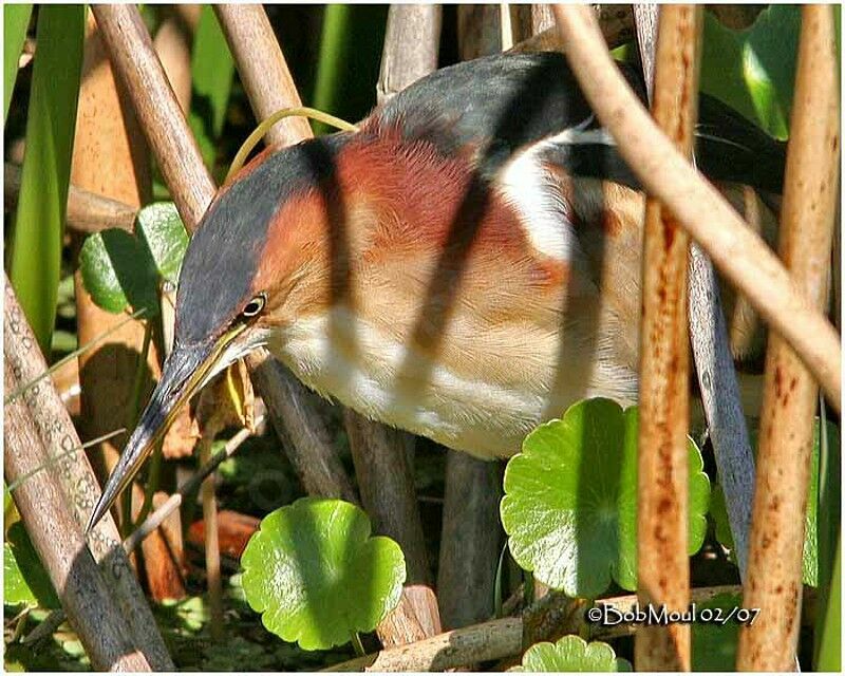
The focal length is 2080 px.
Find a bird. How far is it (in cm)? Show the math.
Pixel: (442, 259)
Endpoints: (172, 349), (780, 153)
Apparent size = sqrt((780 - 172)^2 + (349 - 153)^2) = 639 px
Actual size: about 14.0 cm
Depth = focal length * actual size / apparent size = 2080 * 14.0 / 639 = 45.6 cm
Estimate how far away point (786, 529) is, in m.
0.338
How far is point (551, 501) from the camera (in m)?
0.392
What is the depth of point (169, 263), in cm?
50.9
